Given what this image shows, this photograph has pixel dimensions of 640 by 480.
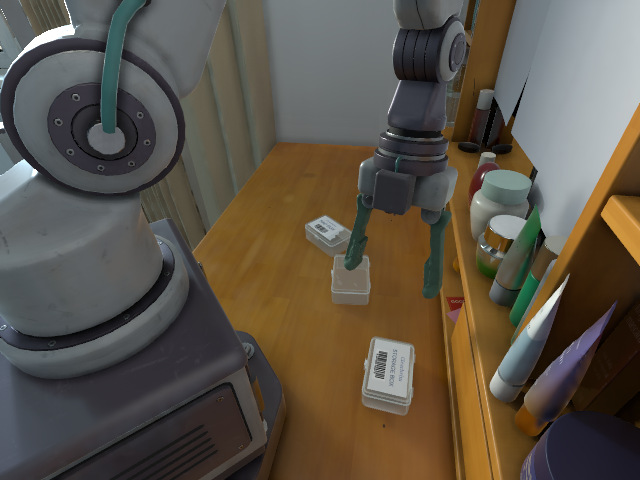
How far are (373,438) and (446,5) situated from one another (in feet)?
1.362

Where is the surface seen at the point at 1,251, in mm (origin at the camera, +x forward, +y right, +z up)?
(175, -164, -6)

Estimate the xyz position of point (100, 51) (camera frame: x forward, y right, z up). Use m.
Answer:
(0.157, -0.102, 0.087)

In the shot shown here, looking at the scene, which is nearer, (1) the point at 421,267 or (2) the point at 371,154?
(1) the point at 421,267

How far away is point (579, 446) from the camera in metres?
0.219

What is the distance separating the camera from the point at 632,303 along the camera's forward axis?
0.241 metres

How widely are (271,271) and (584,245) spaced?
18.11 inches

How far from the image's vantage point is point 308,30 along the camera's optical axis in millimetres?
881

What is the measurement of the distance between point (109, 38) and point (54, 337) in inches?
6.87

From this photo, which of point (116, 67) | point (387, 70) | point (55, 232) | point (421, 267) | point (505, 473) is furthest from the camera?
point (387, 70)

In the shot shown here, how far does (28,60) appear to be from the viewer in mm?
147

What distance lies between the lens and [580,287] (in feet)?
0.792

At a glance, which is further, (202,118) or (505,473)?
(202,118)

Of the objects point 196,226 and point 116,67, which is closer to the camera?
point 116,67

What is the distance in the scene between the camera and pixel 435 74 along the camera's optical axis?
270 mm

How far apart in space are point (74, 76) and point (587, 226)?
0.961ft

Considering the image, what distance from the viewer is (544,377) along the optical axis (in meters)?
0.242

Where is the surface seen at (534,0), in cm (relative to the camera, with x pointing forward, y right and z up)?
(50.0, 31.7, 35.4)

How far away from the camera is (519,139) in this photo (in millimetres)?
498

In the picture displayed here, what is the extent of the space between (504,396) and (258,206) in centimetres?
60.0

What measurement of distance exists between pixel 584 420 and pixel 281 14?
3.254ft

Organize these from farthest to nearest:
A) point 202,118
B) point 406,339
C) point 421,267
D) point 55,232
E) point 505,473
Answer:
point 202,118 > point 421,267 > point 406,339 > point 505,473 > point 55,232

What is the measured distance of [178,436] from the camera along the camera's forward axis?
22.8 centimetres
